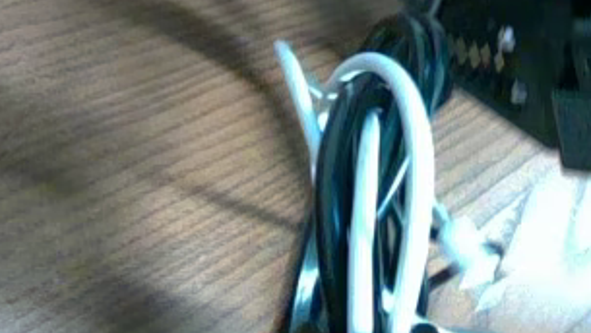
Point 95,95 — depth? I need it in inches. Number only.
6.9
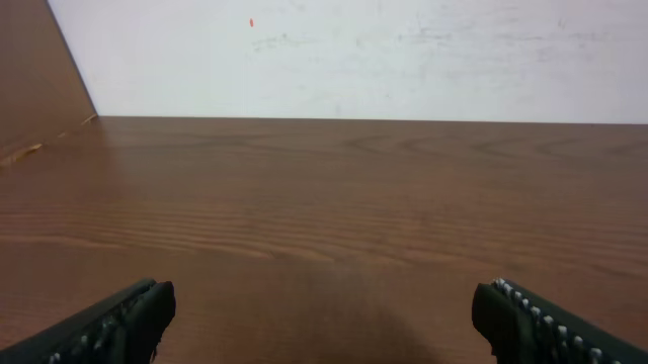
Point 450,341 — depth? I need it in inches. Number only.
9.7
